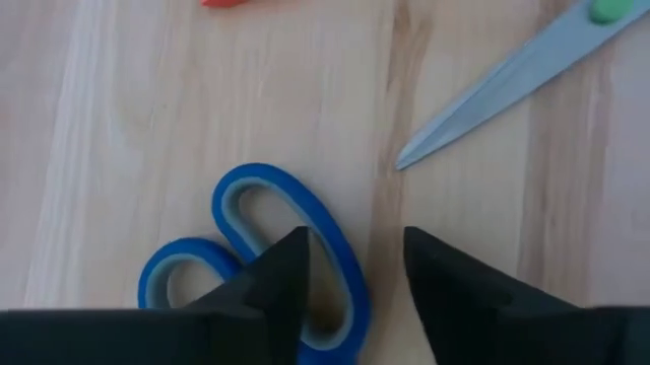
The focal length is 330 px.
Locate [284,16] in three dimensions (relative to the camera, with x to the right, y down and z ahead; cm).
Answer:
(-1.6, -6.4, 12.4)

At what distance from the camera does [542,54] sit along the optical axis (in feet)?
0.339

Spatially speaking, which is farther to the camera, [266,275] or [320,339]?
[320,339]

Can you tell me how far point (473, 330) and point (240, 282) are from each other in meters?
0.048

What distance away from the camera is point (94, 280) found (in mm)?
130

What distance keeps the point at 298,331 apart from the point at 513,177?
0.265 ft

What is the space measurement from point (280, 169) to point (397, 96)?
0.048 m

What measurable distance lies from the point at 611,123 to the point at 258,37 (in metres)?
0.123

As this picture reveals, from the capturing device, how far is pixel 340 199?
0.375 ft

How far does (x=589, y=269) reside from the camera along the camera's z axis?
99 millimetres

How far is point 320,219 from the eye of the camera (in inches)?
4.27

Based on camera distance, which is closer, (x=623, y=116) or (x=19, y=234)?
(x=623, y=116)

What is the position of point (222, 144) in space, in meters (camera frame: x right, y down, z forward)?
(-0.040, -0.016, 0.125)

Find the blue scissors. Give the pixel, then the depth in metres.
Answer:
(350, 272), 0.106 metres

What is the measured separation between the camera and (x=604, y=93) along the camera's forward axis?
0.102 meters

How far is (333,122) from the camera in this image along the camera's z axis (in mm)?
117

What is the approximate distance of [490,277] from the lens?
0.070 meters
